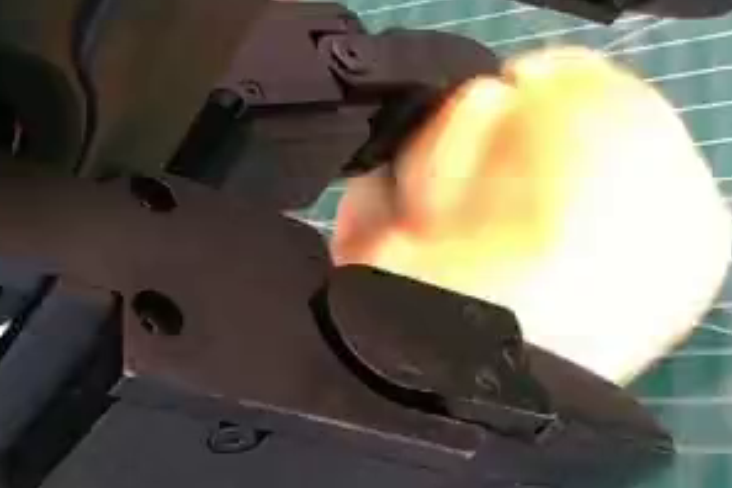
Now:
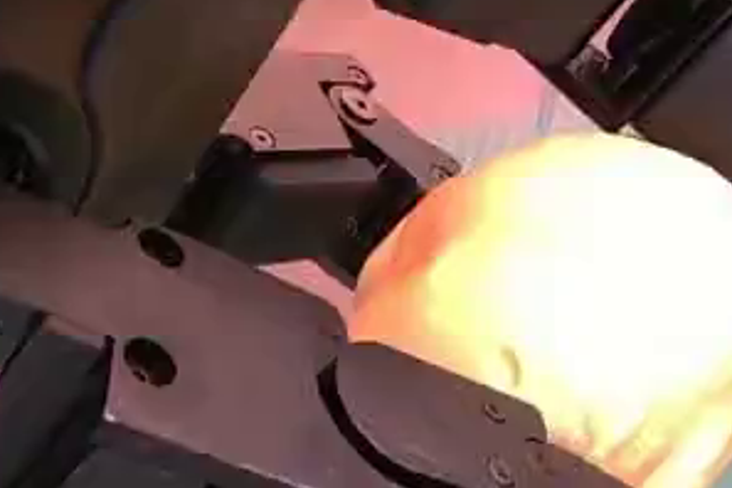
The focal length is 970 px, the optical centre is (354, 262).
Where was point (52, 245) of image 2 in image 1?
on the gripper
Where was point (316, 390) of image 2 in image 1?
on the gripper
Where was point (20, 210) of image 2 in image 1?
on the gripper
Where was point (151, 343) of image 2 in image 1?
on the gripper
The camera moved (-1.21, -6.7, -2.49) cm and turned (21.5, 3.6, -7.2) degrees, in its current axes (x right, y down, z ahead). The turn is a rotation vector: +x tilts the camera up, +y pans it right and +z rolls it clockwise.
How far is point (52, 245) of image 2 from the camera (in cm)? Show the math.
In image 1: it moves with the camera, so can't triangulate
Depth ≈ 6.6 cm
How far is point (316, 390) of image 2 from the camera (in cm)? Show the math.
In image 1: it moves with the camera, so can't triangulate
Depth ≈ 7.3 cm
